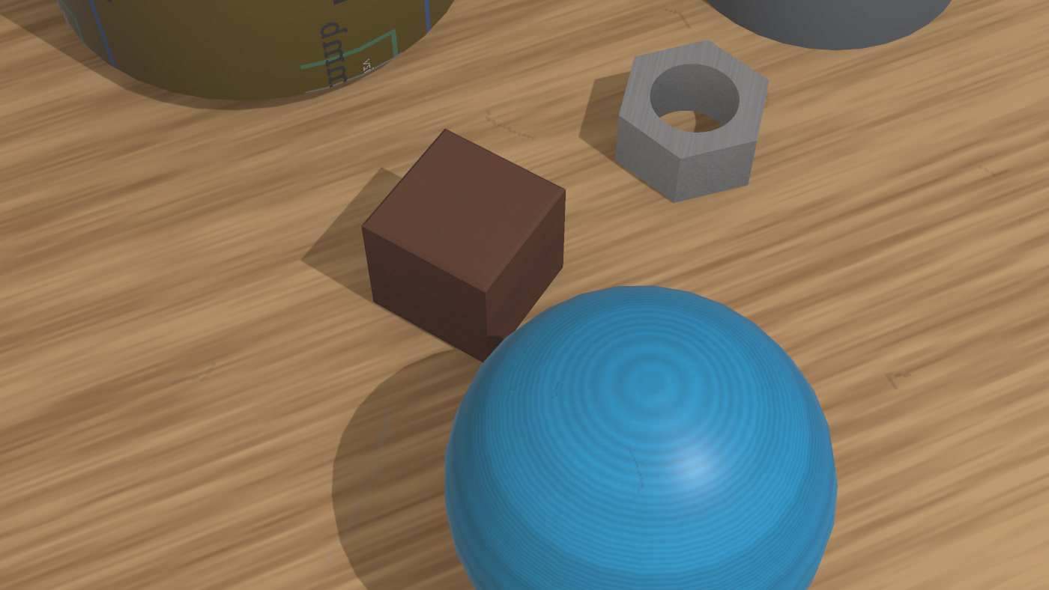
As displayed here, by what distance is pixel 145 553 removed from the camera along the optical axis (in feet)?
0.80

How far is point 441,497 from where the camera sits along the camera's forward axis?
0.25 metres

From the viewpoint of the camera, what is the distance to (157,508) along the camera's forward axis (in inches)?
9.73

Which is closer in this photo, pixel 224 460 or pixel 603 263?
pixel 224 460

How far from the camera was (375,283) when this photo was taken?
0.859ft

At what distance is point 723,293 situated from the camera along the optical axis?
0.27 m

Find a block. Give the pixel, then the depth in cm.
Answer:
[465,244], 24.6 cm

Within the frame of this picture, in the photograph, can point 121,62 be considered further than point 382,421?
Yes

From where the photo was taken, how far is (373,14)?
280mm

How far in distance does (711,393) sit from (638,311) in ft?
0.06

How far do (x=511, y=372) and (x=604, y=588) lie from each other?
3.2 cm

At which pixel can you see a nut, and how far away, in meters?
[694, 90], 0.288 meters

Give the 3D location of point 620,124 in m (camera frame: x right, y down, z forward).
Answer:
(0.018, -0.032, 0.277)

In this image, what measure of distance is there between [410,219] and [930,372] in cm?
9.4

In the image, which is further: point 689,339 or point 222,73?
point 222,73

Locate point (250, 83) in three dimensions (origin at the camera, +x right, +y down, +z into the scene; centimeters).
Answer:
(-5.2, -4.0, 28.3)

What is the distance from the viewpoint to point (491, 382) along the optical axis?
20.7cm

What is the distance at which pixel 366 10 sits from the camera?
27.7 cm

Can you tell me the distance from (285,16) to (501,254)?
64 mm
